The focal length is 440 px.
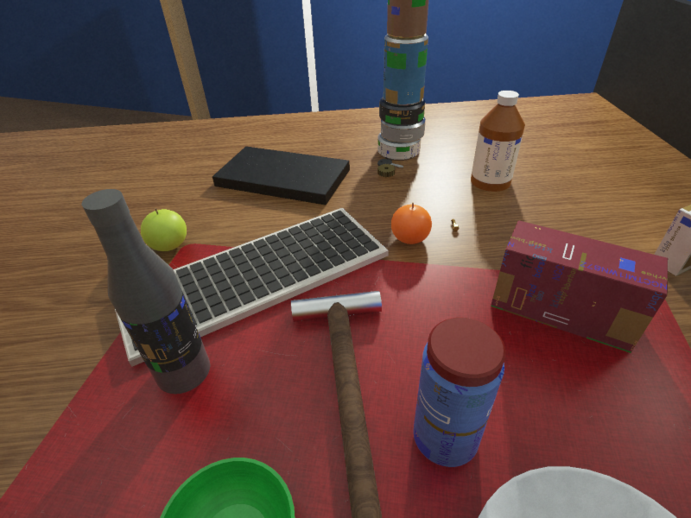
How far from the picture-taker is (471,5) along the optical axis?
2396mm

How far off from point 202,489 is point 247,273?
0.281 metres

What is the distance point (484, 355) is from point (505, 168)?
490 millimetres

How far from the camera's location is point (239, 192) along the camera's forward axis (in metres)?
0.786

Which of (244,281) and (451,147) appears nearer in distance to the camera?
(244,281)

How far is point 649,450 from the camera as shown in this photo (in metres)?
0.410

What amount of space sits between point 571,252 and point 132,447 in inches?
19.75

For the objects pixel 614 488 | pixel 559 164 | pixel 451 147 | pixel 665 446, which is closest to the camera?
pixel 614 488

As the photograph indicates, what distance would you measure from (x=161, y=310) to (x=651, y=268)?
1.625ft

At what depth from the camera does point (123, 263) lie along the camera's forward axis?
1.214 ft

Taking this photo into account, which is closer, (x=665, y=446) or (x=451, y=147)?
(x=665, y=446)

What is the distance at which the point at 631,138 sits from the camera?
0.886 m

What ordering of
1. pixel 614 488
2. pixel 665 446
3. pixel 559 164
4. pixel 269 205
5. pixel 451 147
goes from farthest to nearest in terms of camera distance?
pixel 451 147, pixel 559 164, pixel 269 205, pixel 665 446, pixel 614 488

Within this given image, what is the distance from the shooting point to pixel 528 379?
1.550 feet

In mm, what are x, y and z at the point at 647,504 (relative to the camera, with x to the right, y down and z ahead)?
(246, 200, 357)

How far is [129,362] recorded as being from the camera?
0.497 m

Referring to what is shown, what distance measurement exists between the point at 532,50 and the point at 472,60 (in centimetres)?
32.7

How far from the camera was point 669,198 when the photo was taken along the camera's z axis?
2.363ft

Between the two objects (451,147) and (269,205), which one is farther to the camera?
(451,147)

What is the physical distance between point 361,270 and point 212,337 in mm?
217

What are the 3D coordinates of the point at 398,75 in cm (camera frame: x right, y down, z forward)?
(9.1, -31.5, 75.1)

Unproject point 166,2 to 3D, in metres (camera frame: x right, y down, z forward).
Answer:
(-0.927, -1.329, 2.260)

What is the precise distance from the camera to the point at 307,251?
0.624 m
